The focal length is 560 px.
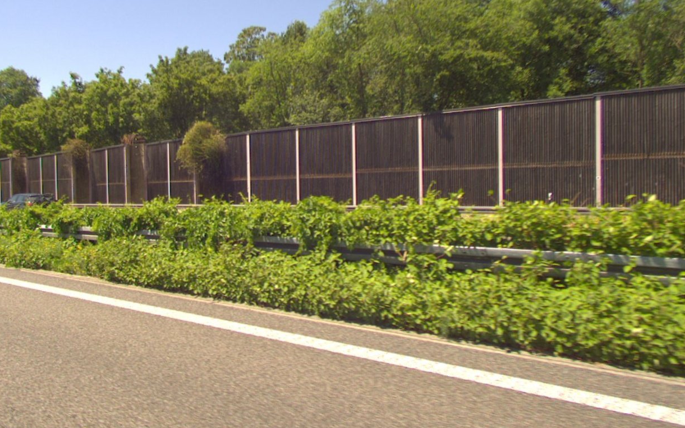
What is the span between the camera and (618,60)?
3771cm

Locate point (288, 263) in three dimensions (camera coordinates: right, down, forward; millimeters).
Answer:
(-828, 719, 8438)

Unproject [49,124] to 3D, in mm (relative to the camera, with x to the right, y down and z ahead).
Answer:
(-29444, -8686, 52639)

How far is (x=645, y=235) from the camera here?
651 cm

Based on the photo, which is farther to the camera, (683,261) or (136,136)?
(136,136)

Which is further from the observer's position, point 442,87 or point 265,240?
point 442,87

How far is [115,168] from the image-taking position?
1720 inches

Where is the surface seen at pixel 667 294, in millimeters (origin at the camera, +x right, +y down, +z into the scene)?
(2844, 684, 5487)

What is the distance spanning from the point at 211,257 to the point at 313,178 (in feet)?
82.2

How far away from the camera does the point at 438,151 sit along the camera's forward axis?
95.7 ft

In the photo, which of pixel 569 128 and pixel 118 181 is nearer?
pixel 569 128

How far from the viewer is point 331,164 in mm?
32640

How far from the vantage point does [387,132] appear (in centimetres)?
3063

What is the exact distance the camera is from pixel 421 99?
31.7 metres

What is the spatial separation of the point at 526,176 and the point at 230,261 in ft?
69.9

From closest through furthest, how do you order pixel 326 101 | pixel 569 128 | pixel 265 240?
pixel 265 240 < pixel 569 128 < pixel 326 101

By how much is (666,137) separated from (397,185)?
1174 cm

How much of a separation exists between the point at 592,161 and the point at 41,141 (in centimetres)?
5609

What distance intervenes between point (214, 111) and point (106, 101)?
12365 mm

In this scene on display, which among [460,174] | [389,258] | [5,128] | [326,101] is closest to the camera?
[389,258]

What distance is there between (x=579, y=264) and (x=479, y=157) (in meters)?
22.0

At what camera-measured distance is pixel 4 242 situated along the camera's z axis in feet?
45.4

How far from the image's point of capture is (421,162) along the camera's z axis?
29709 mm
